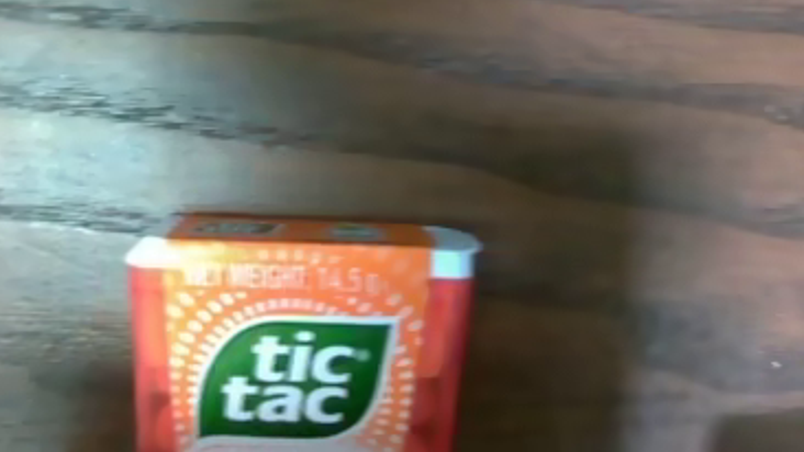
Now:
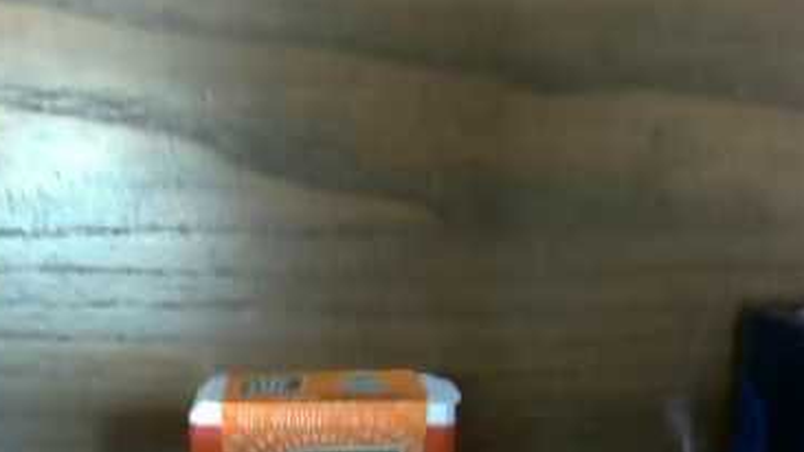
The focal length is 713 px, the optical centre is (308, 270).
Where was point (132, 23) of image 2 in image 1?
out of view
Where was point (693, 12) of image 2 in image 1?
out of view
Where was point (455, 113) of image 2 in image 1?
out of view
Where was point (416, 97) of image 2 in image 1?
out of view
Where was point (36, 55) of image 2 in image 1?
out of view
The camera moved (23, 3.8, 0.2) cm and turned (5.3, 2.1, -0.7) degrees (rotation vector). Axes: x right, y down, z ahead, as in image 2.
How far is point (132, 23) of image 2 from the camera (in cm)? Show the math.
In image 1: out of view, so can't triangulate
Estimated depth ≈ 11.3 cm
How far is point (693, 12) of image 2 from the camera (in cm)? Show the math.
In image 1: out of view, so can't triangulate
Estimated depth ≈ 12.1 cm
